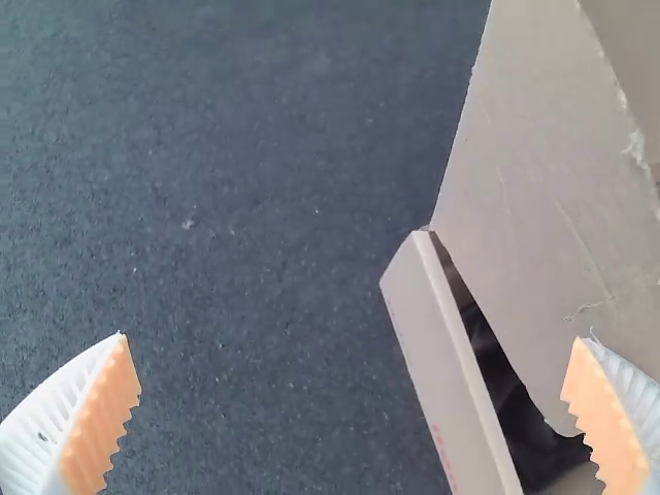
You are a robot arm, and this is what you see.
Estimate the camera's range to point (231, 92). Use cm. Number only.

30.1

From point (404, 134), how far is point (330, 150) in cm? Number only.

4.2

Which one is deeper in the image, point (579, 383) or point (422, 310)?

point (422, 310)

Who is nearer to the camera, point (389, 133) or point (121, 396)?

point (121, 396)

Say the depth of point (404, 134). Use cm. Number only.

30.7

Where along the depth axis is point (330, 150), counting from the camera in cm? Number only.

29.9

What is the Euclidean distance between point (579, 383) and point (121, 396) in cm? Number only.

10.4

